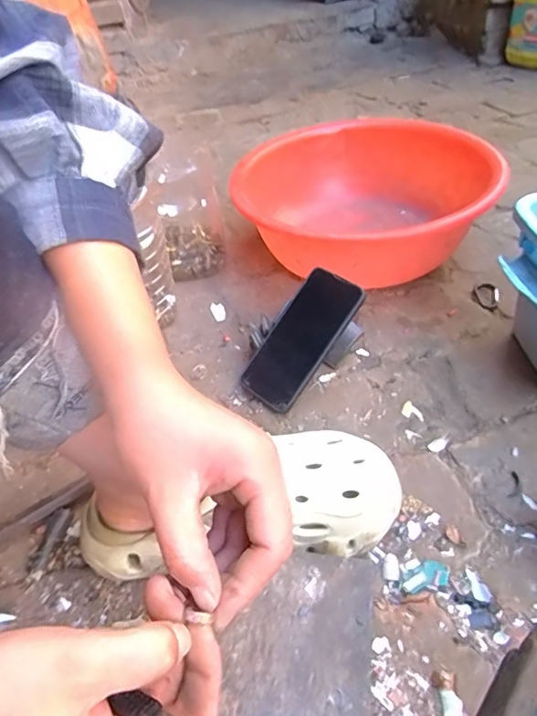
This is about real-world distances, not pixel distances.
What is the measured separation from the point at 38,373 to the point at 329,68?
148.8 cm

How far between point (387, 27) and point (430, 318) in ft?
4.416

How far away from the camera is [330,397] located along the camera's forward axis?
554 millimetres

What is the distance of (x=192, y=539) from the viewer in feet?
0.759

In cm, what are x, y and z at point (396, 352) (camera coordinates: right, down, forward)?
(15.1, -0.6, 59.8)

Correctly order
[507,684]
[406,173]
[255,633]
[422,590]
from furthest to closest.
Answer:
[406,173] → [422,590] → [255,633] → [507,684]

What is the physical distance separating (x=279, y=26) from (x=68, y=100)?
1.613m

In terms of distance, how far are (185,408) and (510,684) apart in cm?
19.5

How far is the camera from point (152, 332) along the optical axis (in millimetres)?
285

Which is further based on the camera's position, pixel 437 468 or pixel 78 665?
pixel 437 468

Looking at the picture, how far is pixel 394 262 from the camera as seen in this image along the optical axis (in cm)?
62.7

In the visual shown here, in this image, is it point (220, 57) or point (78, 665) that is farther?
point (220, 57)

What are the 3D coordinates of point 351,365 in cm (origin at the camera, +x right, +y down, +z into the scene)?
(9.7, 0.9, 59.6)

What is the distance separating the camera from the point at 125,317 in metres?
0.279

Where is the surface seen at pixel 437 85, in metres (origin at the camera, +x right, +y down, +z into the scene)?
(0.429, -0.691, 1.287)

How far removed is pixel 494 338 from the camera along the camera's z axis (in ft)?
1.949

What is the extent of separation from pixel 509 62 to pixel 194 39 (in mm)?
920

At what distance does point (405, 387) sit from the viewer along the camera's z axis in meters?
0.564

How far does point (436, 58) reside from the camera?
1388mm

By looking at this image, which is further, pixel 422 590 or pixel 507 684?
pixel 422 590

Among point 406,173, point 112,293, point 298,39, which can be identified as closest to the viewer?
point 112,293

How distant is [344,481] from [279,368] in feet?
0.567

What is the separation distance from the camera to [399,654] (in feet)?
1.194
